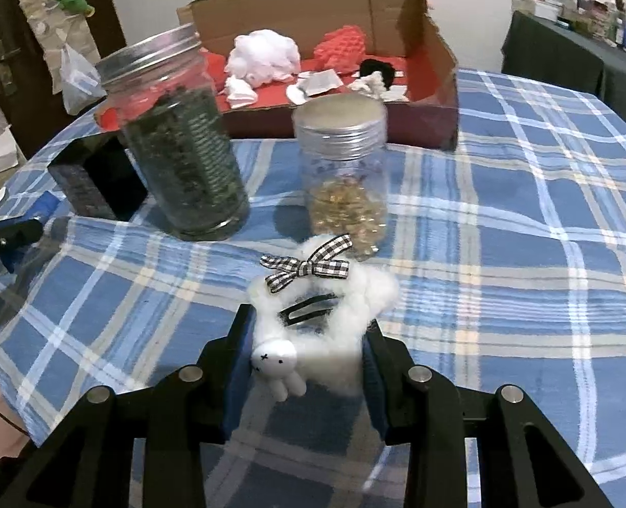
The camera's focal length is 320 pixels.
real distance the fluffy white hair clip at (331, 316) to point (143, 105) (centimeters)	12.7
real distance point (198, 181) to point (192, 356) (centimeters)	9.2
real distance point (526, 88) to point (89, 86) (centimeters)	147.8
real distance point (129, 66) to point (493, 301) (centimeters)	20.6
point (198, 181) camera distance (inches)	6.3
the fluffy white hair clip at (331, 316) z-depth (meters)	0.107
